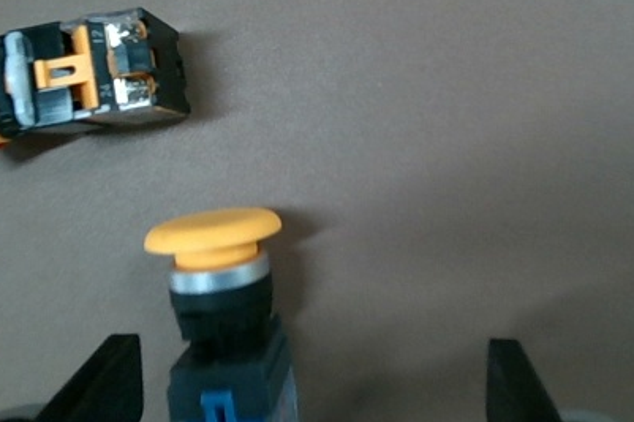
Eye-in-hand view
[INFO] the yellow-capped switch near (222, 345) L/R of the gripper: left
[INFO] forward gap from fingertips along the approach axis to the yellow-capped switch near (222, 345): 0.8 centimetres
